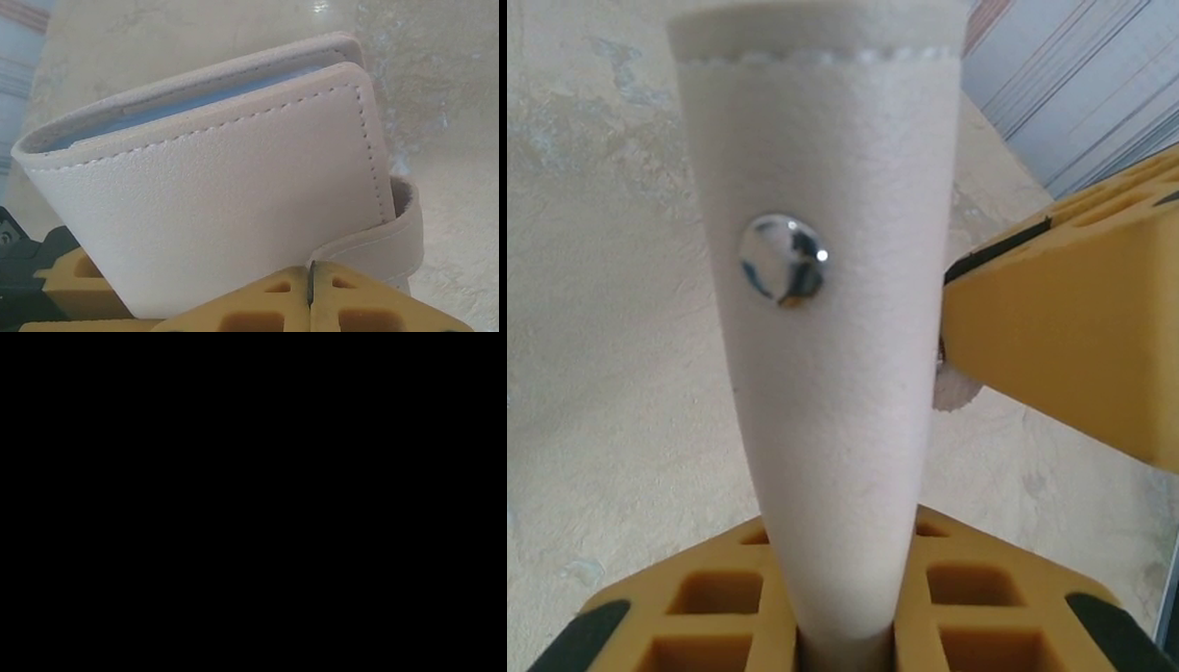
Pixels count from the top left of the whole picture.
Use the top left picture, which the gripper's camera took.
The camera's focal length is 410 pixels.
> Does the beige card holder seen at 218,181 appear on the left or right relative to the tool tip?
left
